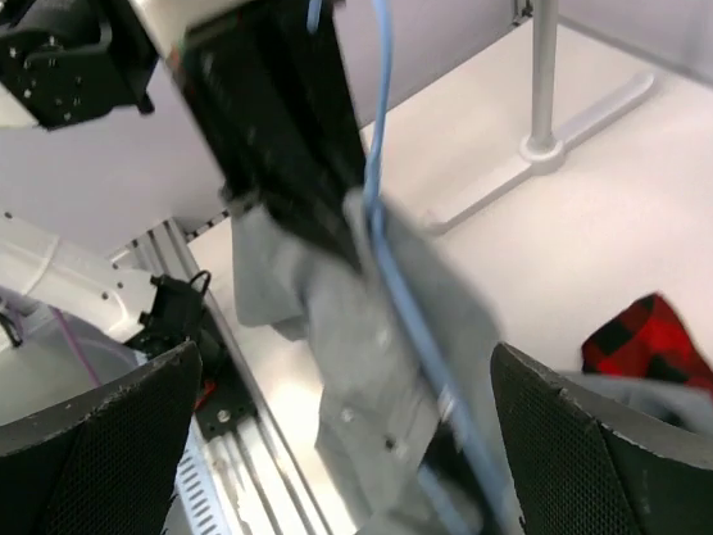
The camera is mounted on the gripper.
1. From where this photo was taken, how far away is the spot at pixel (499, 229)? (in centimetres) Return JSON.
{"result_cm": 63.3}
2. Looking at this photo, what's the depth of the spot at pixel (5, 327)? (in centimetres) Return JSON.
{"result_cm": 77.0}
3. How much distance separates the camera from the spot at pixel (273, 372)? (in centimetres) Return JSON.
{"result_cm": 60.8}
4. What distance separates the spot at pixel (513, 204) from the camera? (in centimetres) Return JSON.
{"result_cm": 64.7}
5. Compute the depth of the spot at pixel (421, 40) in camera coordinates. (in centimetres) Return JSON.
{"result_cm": 86.4}
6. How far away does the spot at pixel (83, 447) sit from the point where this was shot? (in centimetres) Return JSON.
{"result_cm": 8.2}
